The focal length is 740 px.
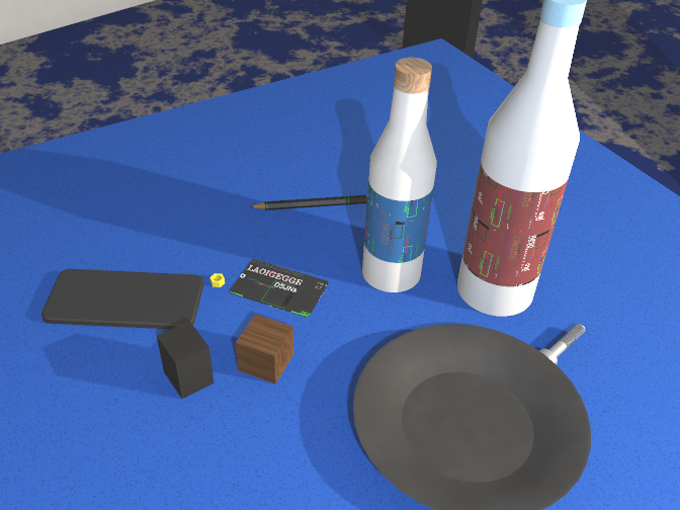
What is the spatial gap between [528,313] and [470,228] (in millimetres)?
108

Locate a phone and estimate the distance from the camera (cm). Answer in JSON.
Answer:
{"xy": [123, 299], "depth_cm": 70.6}

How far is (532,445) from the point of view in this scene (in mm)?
604

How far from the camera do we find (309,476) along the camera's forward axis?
0.581 m

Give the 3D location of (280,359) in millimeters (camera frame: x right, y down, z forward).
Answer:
(-51, 91, 640)

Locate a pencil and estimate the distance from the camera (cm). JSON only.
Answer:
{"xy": [312, 202], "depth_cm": 82.7}

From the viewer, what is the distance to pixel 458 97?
40.36 inches

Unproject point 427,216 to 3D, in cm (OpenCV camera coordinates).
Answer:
(8.2, -3.6, 69.0)

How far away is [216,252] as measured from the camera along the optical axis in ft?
2.531

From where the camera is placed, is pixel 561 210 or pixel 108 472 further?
pixel 561 210

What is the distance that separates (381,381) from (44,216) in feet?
1.403

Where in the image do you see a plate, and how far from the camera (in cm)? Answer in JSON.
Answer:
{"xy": [472, 420], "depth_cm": 62.0}

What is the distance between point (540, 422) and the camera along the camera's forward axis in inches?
24.32

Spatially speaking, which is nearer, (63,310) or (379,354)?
(379,354)

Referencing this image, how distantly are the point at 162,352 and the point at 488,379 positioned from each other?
28.4cm

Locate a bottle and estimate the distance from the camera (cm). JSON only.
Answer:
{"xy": [523, 172], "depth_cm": 60.5}

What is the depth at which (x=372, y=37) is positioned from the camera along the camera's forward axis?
2.816 metres

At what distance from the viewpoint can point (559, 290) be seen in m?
0.746

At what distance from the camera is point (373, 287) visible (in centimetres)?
74.0

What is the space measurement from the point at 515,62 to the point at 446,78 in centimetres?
176.9

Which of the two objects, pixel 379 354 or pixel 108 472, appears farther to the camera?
pixel 379 354
